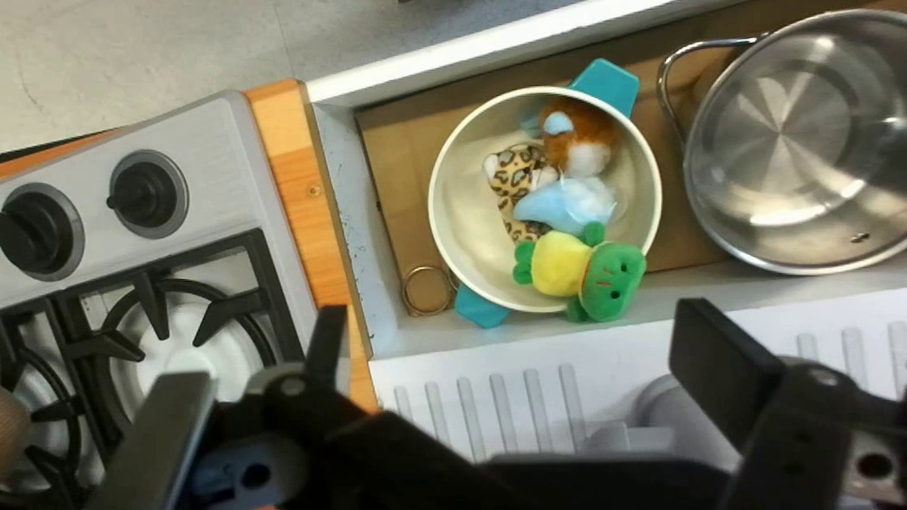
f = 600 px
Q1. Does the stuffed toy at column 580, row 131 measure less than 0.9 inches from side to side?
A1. Nope

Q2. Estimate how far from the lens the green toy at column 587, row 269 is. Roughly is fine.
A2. 13 inches

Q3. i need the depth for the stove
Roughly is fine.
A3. 14 inches

